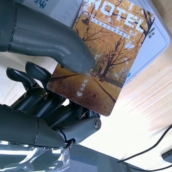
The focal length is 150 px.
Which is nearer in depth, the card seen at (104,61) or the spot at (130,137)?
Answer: the card seen at (104,61)
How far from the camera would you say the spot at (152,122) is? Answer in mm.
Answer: Approximately 316 millimetres.
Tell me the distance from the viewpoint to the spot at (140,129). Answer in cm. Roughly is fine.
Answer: The depth is 32 centimetres.
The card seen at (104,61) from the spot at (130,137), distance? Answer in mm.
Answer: I get 259 millimetres.
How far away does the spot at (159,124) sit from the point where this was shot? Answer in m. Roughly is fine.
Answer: Its depth is about 0.32 metres.
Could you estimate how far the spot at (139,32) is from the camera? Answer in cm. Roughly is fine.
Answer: Close to 13 centimetres.
